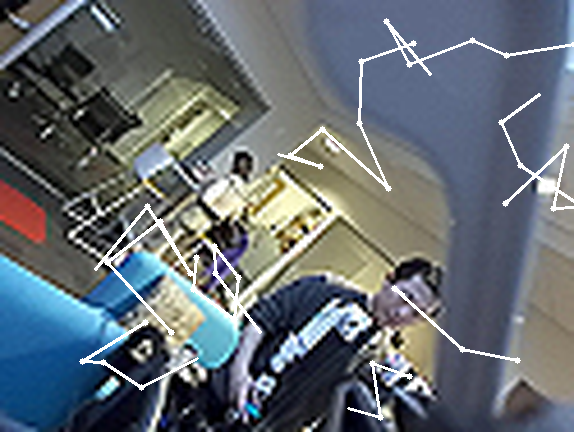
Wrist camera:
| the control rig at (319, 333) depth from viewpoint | 141 cm |
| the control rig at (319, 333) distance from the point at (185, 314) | 110 cm |
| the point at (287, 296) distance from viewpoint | 162 cm |
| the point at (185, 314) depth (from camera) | 227 cm |
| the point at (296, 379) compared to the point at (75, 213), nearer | The point at (296, 379) |
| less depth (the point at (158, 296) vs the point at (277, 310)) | The point at (277, 310) |
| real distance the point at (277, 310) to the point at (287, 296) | 6 cm |
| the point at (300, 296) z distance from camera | 162 cm |
